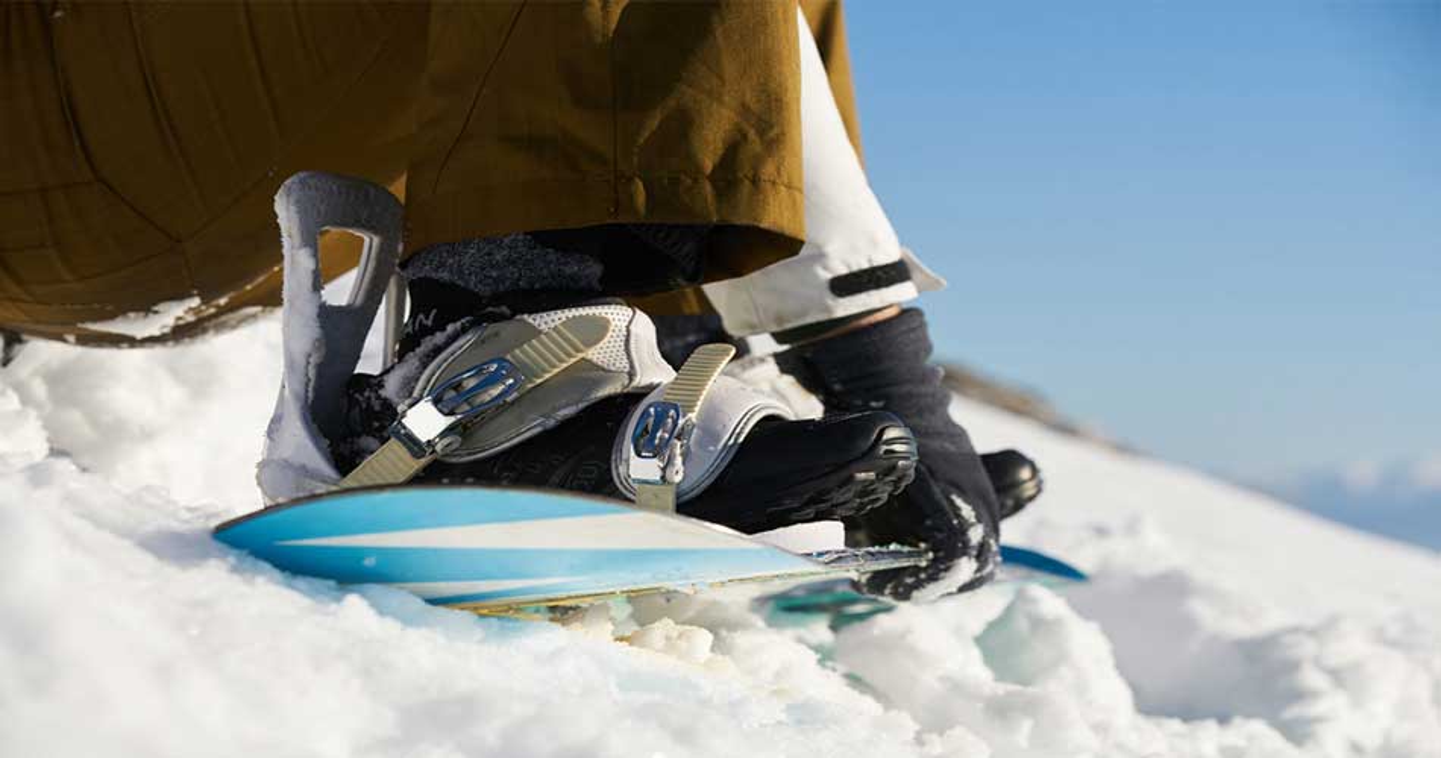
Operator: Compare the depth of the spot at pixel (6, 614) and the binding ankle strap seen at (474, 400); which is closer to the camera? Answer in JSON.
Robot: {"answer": "spot at pixel (6, 614)"}
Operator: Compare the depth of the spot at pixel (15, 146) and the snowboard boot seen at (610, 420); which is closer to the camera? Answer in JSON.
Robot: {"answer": "snowboard boot seen at (610, 420)"}
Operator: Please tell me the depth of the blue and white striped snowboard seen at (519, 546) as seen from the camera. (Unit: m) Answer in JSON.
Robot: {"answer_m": 0.989}
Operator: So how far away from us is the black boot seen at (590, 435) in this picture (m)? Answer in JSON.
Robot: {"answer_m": 1.072}
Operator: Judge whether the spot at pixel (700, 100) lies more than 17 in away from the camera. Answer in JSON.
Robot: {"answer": true}
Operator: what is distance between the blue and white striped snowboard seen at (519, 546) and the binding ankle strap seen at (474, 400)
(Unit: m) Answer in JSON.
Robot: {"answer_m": 0.095}
